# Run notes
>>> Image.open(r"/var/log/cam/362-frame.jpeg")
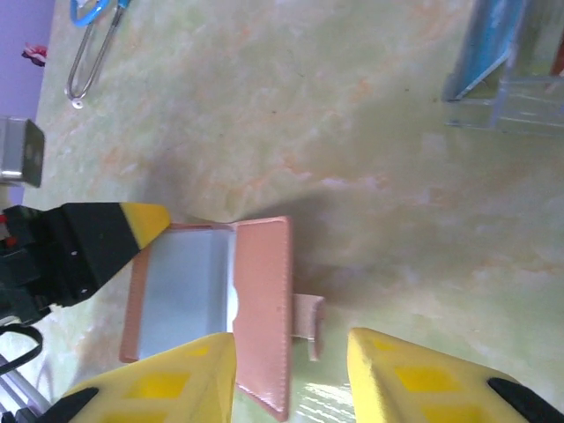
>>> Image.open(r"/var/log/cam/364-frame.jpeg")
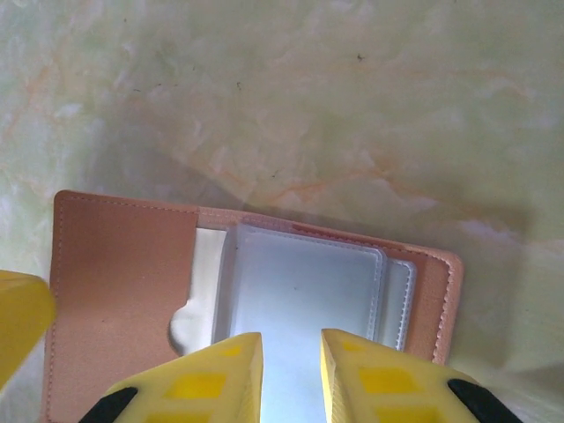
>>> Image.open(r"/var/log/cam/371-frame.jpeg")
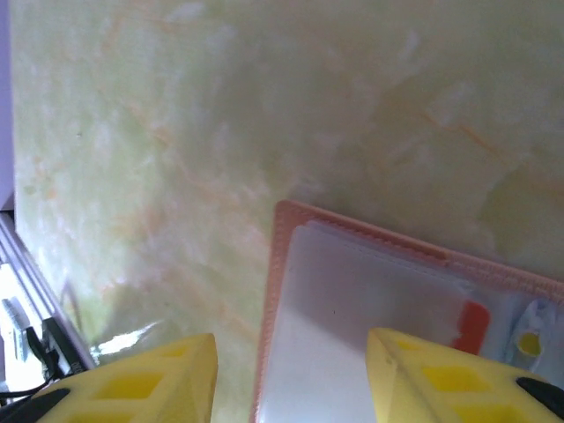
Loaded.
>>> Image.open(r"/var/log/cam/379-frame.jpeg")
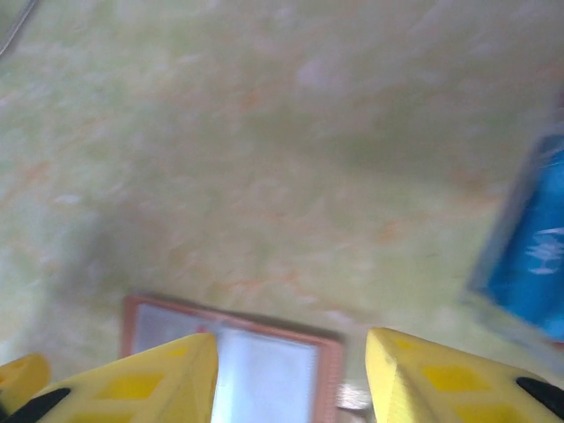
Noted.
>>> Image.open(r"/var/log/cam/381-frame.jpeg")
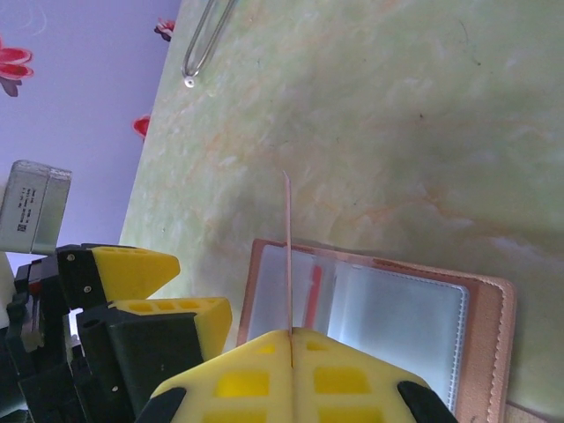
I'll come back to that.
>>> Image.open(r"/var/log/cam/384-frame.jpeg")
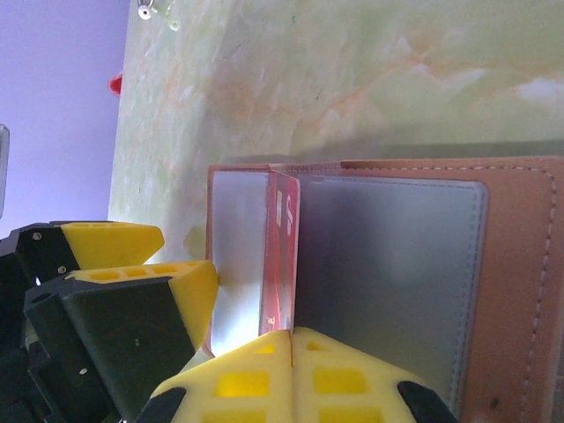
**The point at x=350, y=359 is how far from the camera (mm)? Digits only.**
73

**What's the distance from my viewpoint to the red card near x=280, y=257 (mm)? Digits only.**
113

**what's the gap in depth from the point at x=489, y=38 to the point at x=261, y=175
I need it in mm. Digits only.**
59

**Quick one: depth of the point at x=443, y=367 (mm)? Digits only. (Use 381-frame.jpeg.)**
129

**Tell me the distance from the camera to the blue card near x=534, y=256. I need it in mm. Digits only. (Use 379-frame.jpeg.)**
151

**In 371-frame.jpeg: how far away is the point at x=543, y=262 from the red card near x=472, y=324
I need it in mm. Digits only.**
23

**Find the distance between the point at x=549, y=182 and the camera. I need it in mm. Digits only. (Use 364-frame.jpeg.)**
95

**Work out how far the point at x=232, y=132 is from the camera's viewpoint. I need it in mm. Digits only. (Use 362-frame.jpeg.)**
263

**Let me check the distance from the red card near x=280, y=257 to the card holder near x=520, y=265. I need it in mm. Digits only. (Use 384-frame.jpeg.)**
66

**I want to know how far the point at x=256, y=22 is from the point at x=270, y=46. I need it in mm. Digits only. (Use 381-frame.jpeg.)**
47

